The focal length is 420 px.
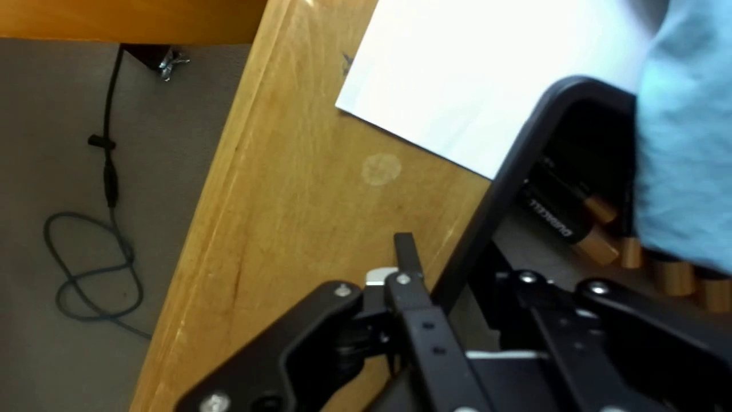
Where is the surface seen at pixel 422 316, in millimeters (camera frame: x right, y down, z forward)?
(13, 26, 100)

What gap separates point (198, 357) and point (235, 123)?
12.1 cm

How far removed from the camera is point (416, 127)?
0.558ft

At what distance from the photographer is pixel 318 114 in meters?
0.17

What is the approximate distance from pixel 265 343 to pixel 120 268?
3.909 ft

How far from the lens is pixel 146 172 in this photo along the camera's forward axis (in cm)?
101.5

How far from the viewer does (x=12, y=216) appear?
42.40 inches

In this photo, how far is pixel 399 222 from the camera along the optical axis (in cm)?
18.4

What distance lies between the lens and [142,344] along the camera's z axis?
116.8 cm

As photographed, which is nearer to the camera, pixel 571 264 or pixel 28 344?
pixel 571 264

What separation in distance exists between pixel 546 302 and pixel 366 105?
100 mm

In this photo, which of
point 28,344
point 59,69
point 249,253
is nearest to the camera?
point 249,253

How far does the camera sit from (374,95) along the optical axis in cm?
16.7

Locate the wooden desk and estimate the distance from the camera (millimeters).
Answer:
(309, 194), 182 millimeters

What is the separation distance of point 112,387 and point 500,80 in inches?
56.58

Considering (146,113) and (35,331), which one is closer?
(146,113)

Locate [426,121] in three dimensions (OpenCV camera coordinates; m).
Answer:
(0.023, -0.035, 0.169)

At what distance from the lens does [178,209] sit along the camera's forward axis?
1.04 metres
